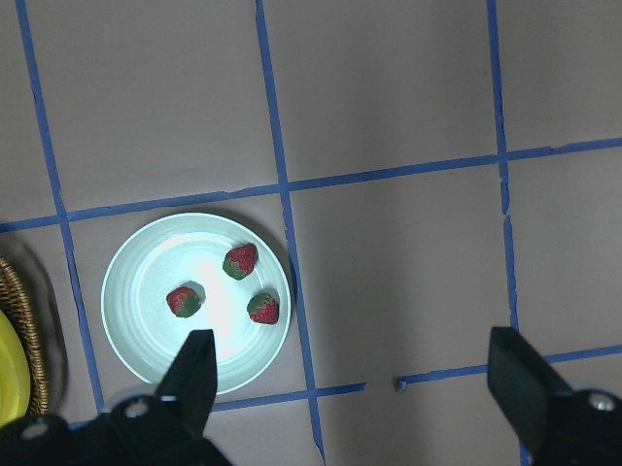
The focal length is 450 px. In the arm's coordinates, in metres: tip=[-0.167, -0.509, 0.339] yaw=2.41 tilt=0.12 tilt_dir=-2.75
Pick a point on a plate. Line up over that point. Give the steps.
Plate: at (180, 249)
Spot straight below the gripper: (321, 237)
Error right in the image ≈ -0.150 m
Error up in the image ≈ -0.010 m
Image right, in the arm's axes = (cos(yaw), sin(yaw)) = (cos(2.41), sin(2.41)) = (-0.744, 0.668)
Image up, in the arm's axes = (-sin(yaw), cos(yaw)) = (-0.668, -0.744)
Move = error right * image right + error up * image up = -0.150 * (-0.744, 0.668) + (-0.010) * (-0.668, -0.744) = (0.118, -0.093) m
Target = tip + move = (-0.167, -0.509) + (0.118, -0.093) = (-0.049, -0.602) m
Length of the move = sqrt(0.118^2 + (-0.093)^2) = 0.150 m
Lined up before moving (within 0.02 m)? 0.150 >= 0.02, so no
